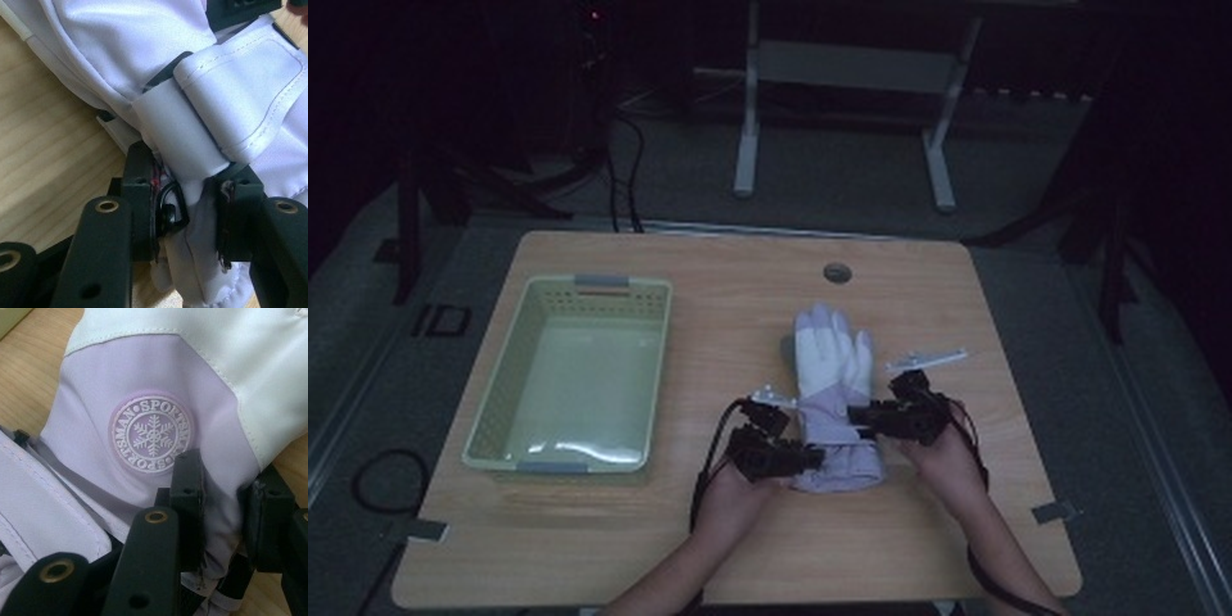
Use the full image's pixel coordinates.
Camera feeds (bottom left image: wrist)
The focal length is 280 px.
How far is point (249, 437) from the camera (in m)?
0.083
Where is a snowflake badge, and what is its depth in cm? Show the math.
Position in the image: (151, 435)
Opposite edges: (112, 434), (190, 434)
Apparent span = 190 - 112 = 78 px
Real span ≈ 2.5 cm
Depth = focal length · real span / apparent span = 280 · 2.5 / 78 = 9.0 cm
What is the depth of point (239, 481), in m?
0.087
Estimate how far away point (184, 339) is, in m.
0.083
